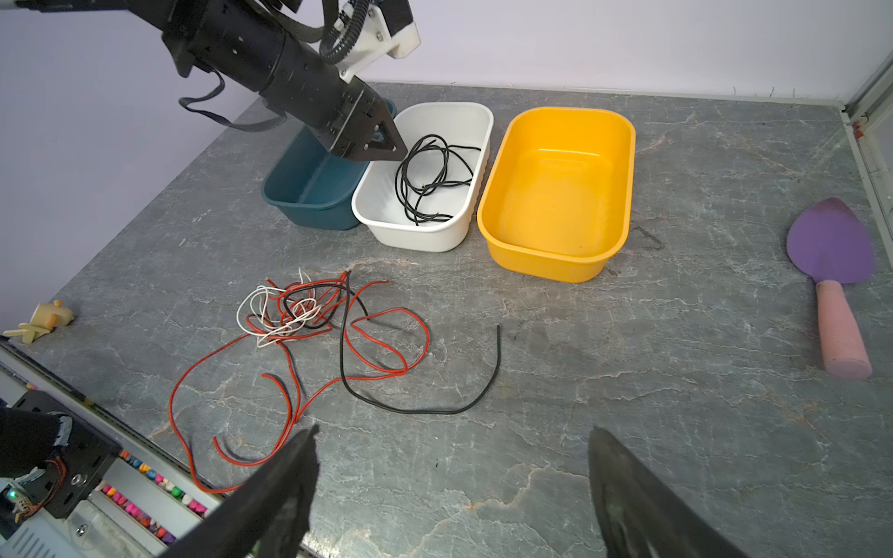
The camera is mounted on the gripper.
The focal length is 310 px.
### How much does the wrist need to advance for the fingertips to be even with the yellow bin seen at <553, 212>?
approx. 0.357 m

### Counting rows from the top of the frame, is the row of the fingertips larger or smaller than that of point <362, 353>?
larger

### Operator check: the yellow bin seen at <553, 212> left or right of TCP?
right

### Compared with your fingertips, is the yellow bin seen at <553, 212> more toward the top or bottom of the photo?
top

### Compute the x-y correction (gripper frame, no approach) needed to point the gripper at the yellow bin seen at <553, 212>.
right by 0.146 m and down by 0.043 m

